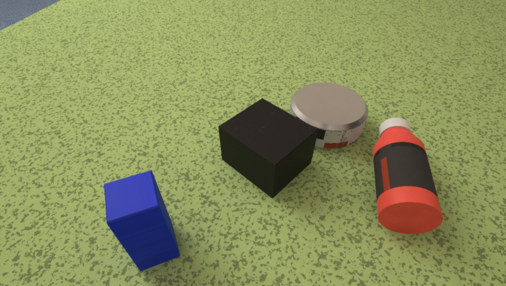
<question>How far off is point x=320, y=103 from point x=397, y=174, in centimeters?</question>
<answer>Approx. 11.5 centimeters</answer>
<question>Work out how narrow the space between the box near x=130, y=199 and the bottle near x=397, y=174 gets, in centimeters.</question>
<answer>Approx. 16.3 centimeters</answer>
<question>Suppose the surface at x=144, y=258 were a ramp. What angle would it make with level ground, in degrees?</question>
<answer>Approx. 90 degrees</answer>
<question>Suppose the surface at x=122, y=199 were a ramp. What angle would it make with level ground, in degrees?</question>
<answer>Approx. 0 degrees</answer>
